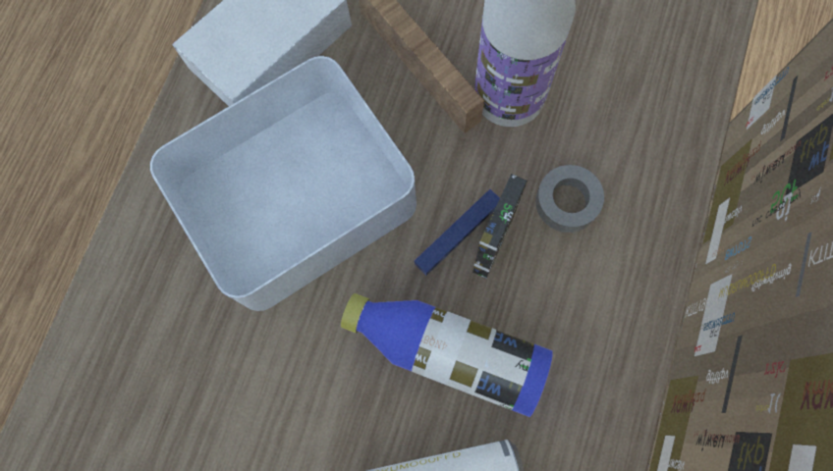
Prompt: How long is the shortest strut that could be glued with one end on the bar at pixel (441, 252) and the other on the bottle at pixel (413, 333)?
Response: ~1.2 inches

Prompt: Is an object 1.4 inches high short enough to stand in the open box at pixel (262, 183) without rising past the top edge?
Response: yes

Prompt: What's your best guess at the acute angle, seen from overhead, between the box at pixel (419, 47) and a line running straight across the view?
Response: ~53°

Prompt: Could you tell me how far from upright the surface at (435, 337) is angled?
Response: ~86°

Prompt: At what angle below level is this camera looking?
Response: ~75°

